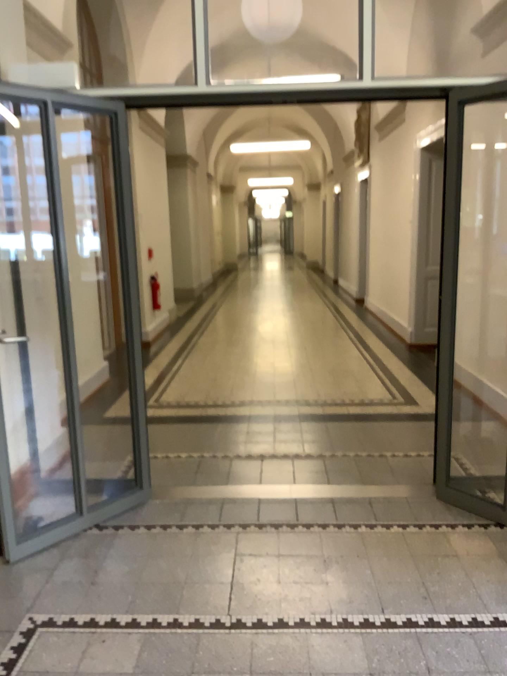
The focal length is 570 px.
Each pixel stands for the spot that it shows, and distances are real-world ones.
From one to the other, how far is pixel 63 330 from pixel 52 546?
110 cm

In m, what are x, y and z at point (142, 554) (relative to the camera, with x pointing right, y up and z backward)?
(-0.51, -1.05, -2.66)

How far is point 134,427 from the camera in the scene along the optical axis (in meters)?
3.06

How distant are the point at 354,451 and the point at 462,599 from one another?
1.58 metres

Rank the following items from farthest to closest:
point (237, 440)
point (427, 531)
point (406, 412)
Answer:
point (406, 412), point (237, 440), point (427, 531)

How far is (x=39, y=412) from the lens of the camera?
347 cm

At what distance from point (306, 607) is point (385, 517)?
0.84 metres

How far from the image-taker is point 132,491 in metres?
3.15

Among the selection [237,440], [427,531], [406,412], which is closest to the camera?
[427,531]

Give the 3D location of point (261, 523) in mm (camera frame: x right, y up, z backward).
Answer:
(46, -987, -2908)

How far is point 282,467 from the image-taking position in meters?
3.61

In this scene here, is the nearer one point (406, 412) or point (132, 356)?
point (132, 356)

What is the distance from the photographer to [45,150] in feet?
9.07

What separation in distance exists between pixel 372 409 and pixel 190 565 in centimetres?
247

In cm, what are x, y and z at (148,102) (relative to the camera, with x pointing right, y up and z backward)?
(-53, 116, -289)

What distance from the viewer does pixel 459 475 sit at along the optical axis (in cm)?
337

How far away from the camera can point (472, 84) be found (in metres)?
2.66

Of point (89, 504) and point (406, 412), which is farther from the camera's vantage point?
point (406, 412)

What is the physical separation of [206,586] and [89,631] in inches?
19.3

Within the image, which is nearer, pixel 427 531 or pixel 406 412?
pixel 427 531

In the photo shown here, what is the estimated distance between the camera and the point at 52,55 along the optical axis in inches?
169

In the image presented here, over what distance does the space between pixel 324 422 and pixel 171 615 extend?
2386 millimetres

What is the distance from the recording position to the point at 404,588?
7.72 feet
